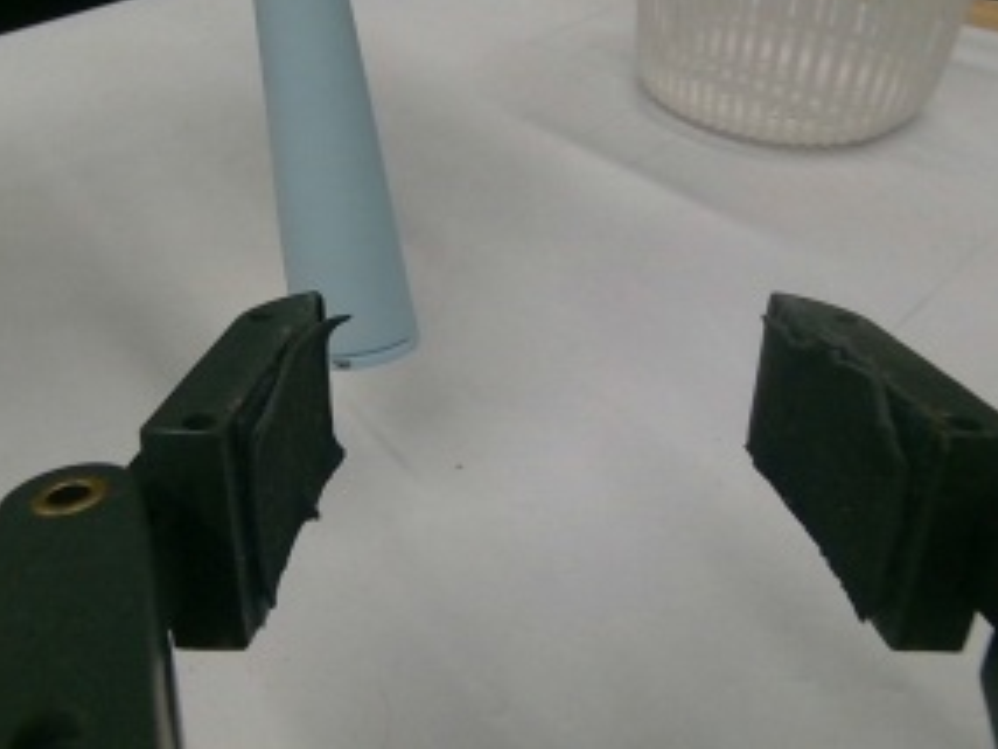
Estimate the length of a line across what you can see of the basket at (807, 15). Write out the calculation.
True span ≈ 11.9 cm
Edges: (639, 28), (957, 28)
Span in the image = 957 - 639 = 318 px
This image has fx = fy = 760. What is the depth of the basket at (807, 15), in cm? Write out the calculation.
Distance from the camera = focal length × true span / span in the image = 760 × 11.9 / 318 = 28.4 cm
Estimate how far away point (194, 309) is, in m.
0.259
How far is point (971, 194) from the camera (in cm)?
27.1
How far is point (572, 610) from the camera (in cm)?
17.0
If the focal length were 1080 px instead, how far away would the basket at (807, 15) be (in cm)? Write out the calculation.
Distance from the camera = focal length × true span / span in the image = 1080 × 11.9 / 318 = 40.4 cm
